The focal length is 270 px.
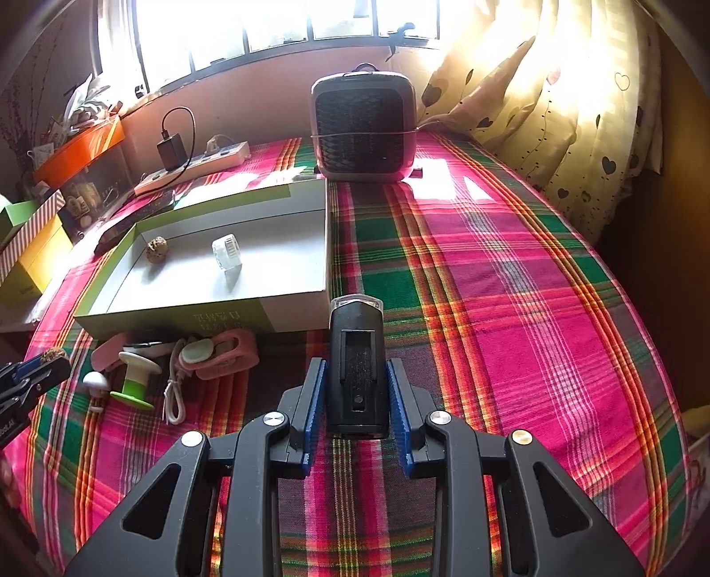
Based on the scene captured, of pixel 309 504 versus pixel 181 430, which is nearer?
pixel 309 504

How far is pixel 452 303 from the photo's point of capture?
18.0cm

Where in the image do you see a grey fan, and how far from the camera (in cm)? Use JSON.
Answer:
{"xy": [364, 129], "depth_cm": 24.9}

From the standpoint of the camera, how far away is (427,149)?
396mm

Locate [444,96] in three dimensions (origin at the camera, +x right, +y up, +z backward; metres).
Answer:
(0.182, 0.402, -0.412)

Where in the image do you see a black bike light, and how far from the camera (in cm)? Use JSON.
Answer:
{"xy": [356, 364], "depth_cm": 11.1}

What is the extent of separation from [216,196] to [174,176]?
185 mm

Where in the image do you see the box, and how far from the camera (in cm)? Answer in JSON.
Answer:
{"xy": [178, 318], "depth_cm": 15.0}

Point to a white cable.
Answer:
[175,400]

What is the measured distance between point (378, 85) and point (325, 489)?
0.328 meters

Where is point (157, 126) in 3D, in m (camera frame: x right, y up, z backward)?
(-0.484, 0.425, -0.443)

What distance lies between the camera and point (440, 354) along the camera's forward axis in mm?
155

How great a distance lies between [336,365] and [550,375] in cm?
13.6

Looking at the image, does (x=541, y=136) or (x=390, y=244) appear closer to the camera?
(x=390, y=244)

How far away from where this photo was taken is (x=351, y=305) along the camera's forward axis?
0.130m

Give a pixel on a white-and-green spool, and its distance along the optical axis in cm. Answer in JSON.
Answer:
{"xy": [136, 377], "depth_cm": 12.7}

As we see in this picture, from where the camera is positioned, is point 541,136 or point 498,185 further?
point 541,136

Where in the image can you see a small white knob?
(96,382)

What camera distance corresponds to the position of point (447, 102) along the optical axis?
0.419 meters

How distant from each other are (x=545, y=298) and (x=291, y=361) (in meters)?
0.192

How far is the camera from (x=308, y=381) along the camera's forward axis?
0.322ft

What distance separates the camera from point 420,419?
0.076m

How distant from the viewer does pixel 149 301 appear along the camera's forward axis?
0.663 ft
